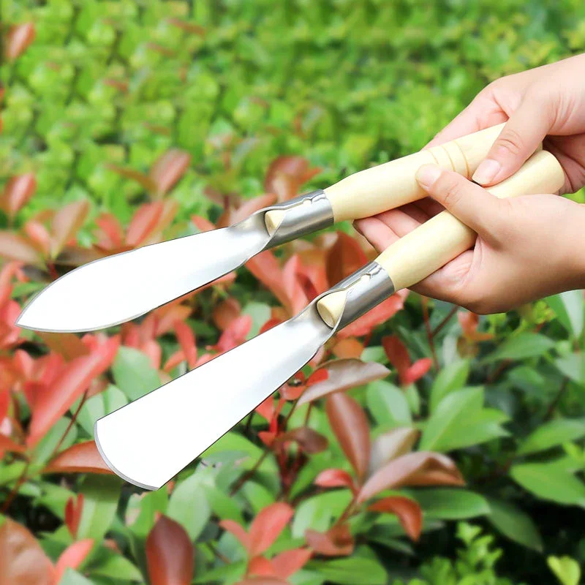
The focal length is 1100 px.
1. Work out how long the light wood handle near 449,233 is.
Around 0.173 m.
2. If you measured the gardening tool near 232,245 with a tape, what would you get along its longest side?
Around 0.302 m.
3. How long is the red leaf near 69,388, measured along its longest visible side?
Around 0.083 m.
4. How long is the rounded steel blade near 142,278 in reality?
Around 0.149 m.
